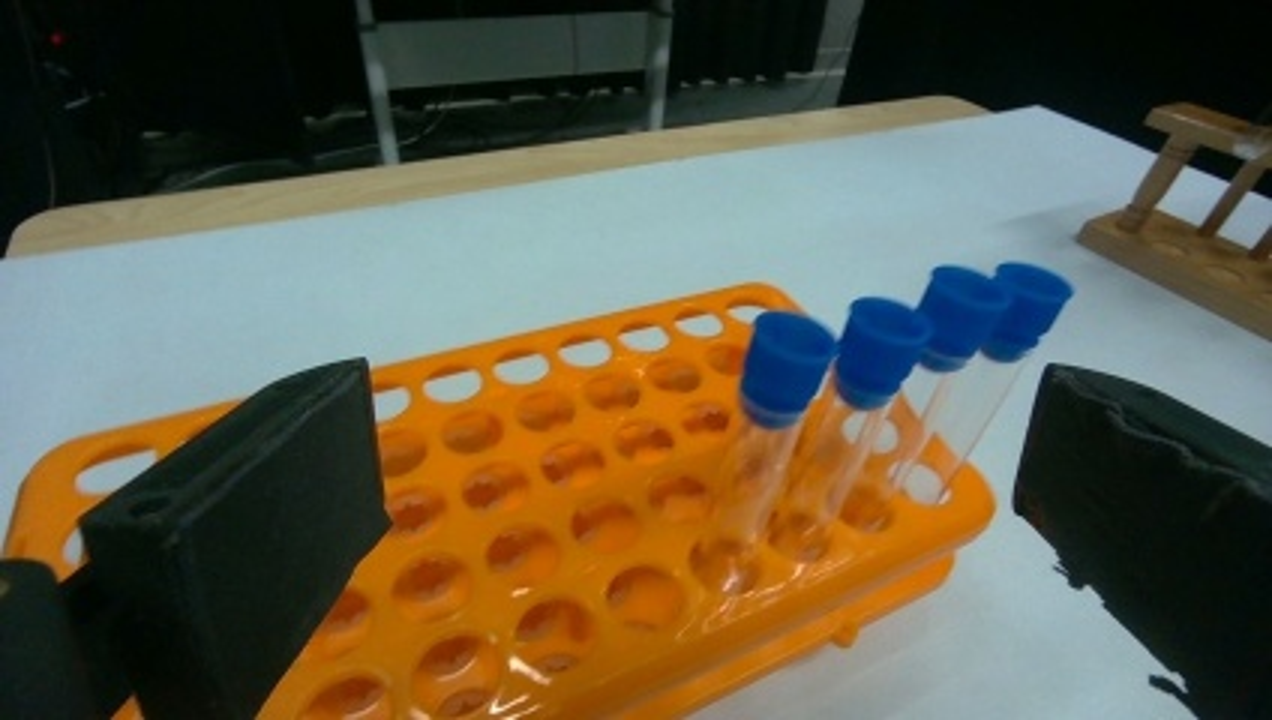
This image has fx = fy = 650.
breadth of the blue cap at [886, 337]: 14 millimetres
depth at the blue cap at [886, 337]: 125 millimetres
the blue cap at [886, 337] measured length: 23 millimetres
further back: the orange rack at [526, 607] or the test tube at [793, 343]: the orange rack
